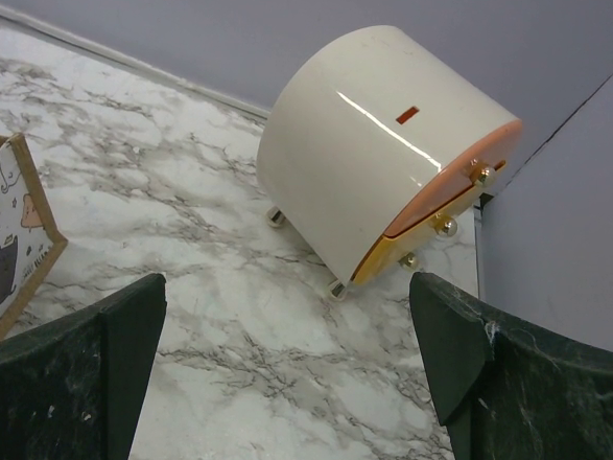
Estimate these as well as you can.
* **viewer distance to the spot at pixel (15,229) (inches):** 13.9
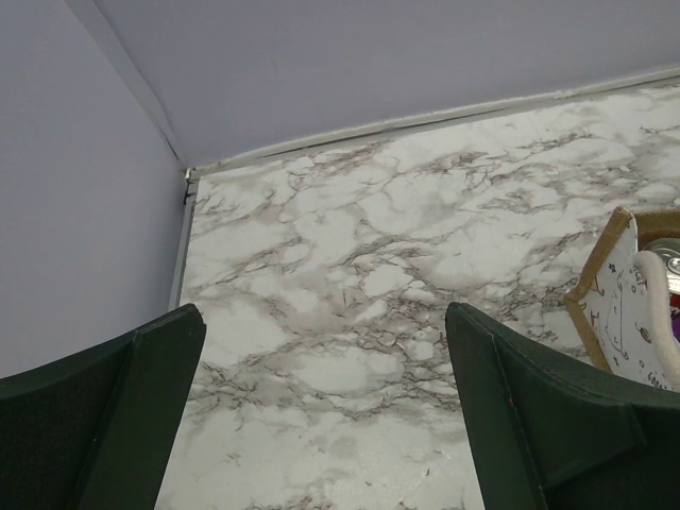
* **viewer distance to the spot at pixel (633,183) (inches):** 20.1
